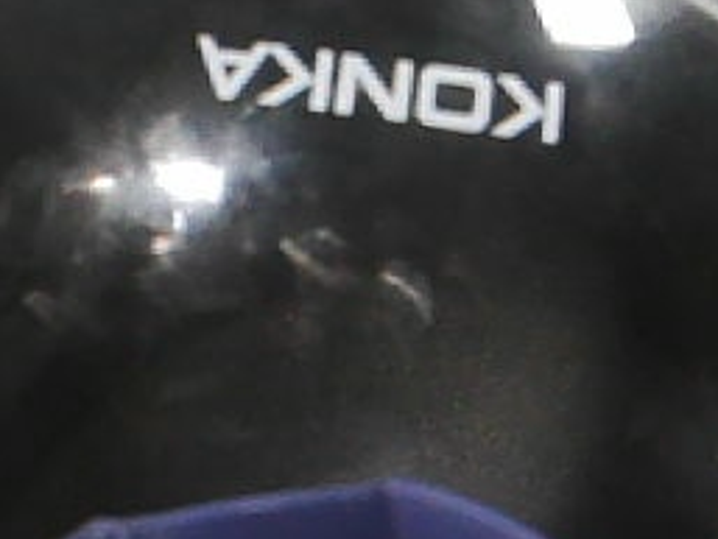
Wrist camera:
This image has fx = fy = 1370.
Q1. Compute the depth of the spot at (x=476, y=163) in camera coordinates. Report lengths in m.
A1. 0.178 metres

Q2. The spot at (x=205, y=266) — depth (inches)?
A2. 6.9 inches

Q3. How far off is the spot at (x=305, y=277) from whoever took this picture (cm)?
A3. 17.6 centimetres

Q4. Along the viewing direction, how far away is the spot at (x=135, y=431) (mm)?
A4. 175 millimetres

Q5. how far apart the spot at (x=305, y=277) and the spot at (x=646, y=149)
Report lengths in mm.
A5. 47 millimetres

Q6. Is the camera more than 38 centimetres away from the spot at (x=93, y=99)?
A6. no

